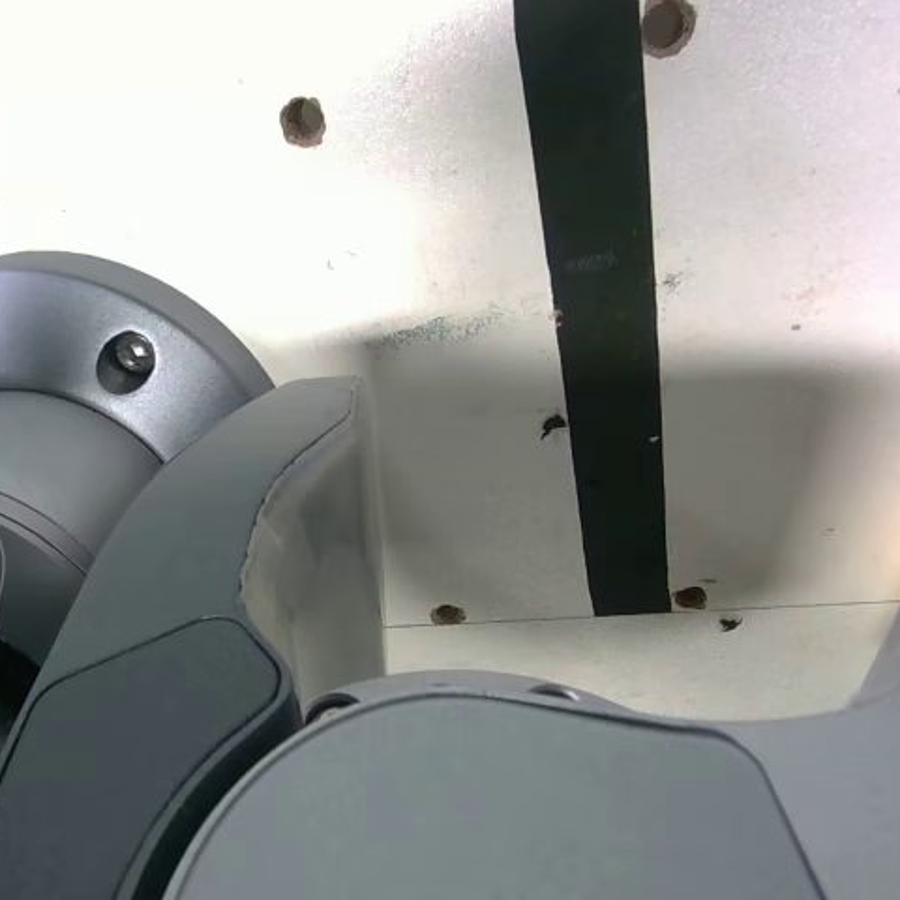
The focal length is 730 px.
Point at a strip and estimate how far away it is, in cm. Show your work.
Pixel: (599, 319)
Endpoints: (554, 309), (655, 301)
Apparent size = √((655 - 554)² + (309 - 301)²) = 101 px
Actual size ≈ 2.0 cm
Distance from the camera = focal length · actual size / apparent size = 730 · 2.0 / 101 = 14.5 cm
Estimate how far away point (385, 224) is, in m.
0.15
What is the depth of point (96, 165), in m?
0.15
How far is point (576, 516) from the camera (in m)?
0.18
